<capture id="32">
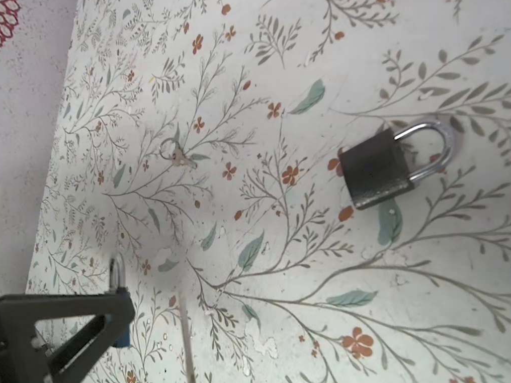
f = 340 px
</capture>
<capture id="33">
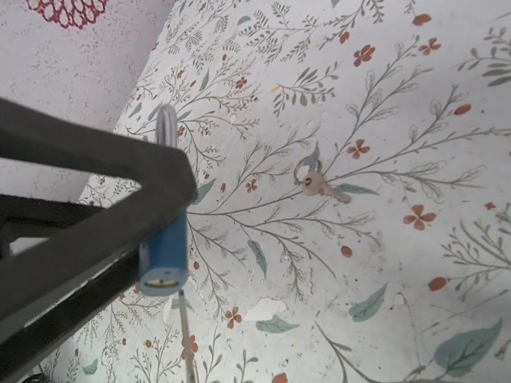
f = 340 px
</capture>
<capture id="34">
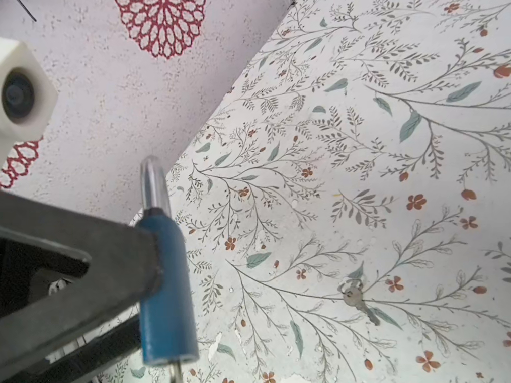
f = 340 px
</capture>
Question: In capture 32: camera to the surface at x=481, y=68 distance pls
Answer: The camera is separated from the surface at x=481, y=68 by 18.1cm.

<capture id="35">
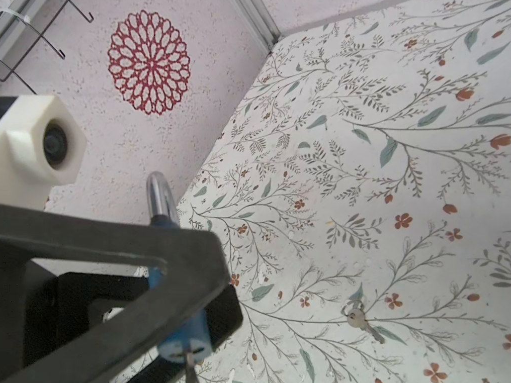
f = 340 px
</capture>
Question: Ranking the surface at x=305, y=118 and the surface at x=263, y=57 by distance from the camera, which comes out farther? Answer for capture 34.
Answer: When the surface at x=305, y=118 and the surface at x=263, y=57 are compared by camera distance, the farther is the surface at x=263, y=57.

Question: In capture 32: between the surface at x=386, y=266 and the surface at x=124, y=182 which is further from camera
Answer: Depth comparison of the surface at x=386, y=266 and the surface at x=124, y=182: the farther is the surface at x=124, y=182.

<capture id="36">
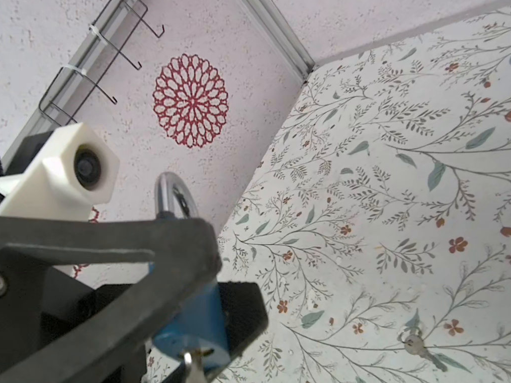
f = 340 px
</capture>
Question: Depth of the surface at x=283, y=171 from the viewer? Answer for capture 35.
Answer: In camera coordinates, the surface at x=283, y=171 has a depth of 51.3cm.

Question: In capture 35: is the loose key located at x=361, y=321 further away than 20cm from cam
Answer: yes

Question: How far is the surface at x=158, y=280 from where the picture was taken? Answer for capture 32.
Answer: Relative to the camera, the surface at x=158, y=280 sits at a depth of 30.7cm.

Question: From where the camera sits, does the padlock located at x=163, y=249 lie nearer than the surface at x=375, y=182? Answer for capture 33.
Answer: yes

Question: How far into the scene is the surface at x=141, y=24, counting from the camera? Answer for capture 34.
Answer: The depth of the surface at x=141, y=24 is 58.8cm.

